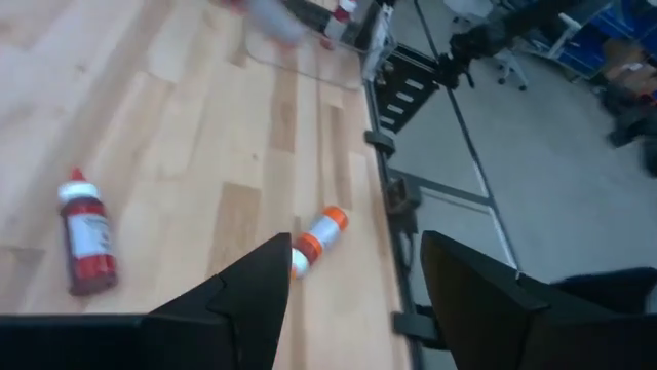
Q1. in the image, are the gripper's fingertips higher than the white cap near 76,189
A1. No.

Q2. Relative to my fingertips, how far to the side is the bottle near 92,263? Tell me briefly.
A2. Approximately 20.0 centimetres to the left.

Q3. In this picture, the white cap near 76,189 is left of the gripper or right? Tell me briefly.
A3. Confirmed: left.

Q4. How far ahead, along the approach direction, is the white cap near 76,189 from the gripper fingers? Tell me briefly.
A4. Something like 17.7 centimetres.

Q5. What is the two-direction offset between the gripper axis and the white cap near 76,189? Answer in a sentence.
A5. Shift 23.6 centimetres to the left and 4.5 centimetres down.

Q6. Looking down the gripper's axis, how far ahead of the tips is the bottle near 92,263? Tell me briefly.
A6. Close to 12.9 centimetres.

